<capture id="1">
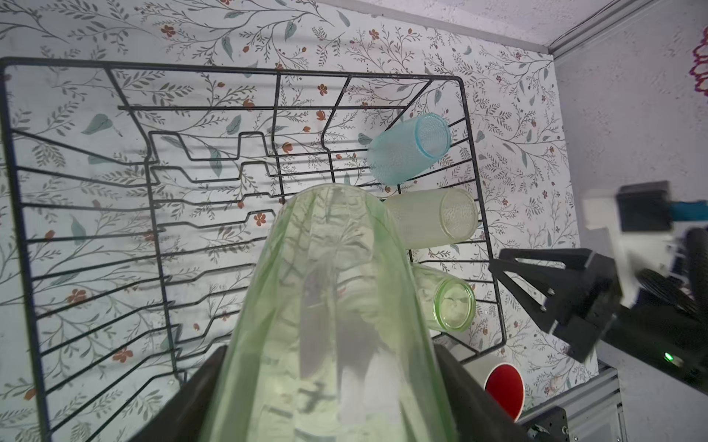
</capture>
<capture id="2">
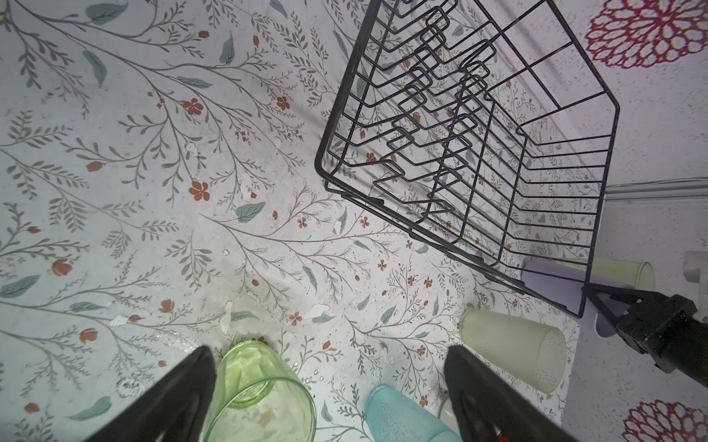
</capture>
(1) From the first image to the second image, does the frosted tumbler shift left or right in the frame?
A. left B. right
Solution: B.
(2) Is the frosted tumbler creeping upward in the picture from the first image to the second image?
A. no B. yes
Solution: A.
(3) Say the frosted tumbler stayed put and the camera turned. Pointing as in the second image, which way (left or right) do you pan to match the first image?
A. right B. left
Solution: A.
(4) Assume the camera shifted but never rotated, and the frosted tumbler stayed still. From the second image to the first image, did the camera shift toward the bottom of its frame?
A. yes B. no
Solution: A.
